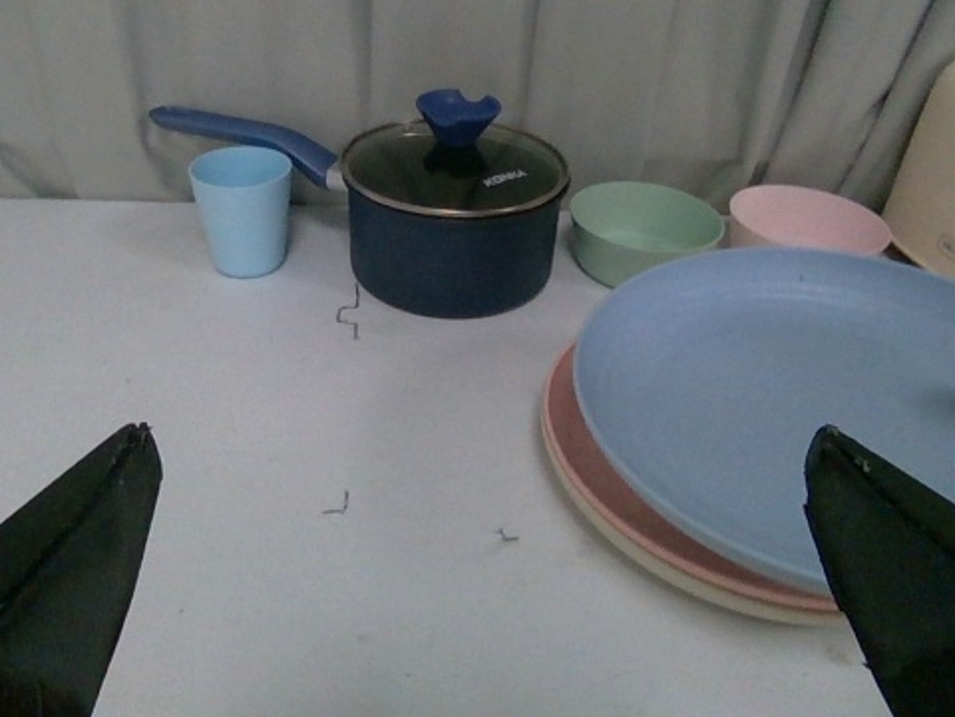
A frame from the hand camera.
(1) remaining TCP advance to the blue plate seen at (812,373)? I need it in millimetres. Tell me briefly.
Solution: Roughly 301 mm ahead of the tips.
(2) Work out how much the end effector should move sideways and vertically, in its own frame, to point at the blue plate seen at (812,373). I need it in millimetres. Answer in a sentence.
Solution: The gripper should go 244 mm right and 225 mm down.
